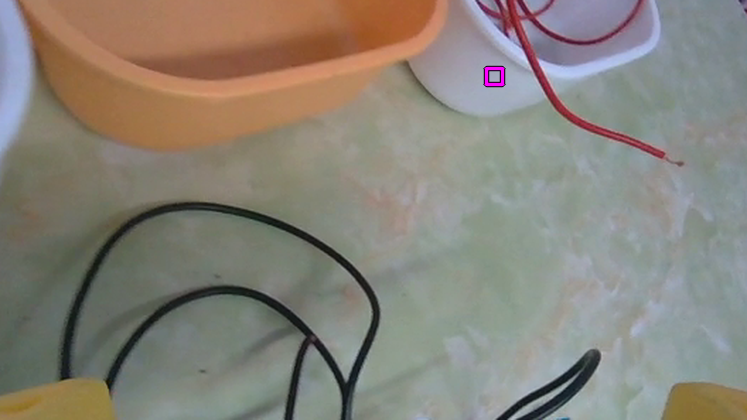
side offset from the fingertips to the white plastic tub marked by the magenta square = 4.9 cm to the right
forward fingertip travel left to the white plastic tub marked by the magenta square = 19.3 cm
